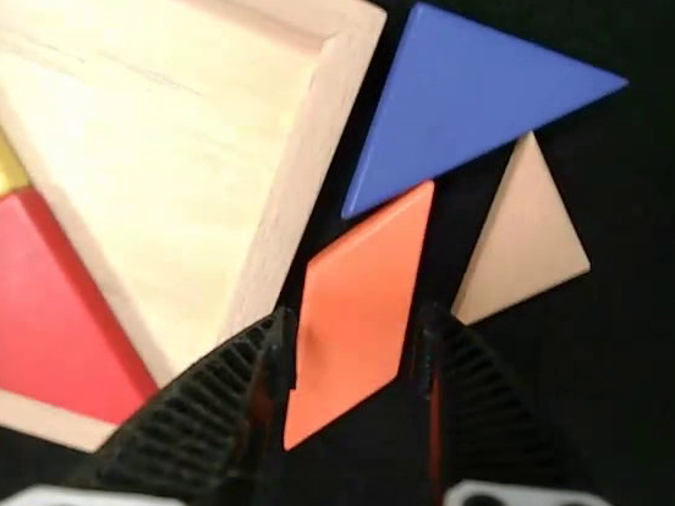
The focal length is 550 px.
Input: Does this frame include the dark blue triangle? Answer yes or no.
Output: yes
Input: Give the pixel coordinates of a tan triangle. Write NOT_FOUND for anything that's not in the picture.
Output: column 522, row 232
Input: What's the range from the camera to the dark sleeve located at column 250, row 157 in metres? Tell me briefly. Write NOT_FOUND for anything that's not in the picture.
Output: NOT_FOUND
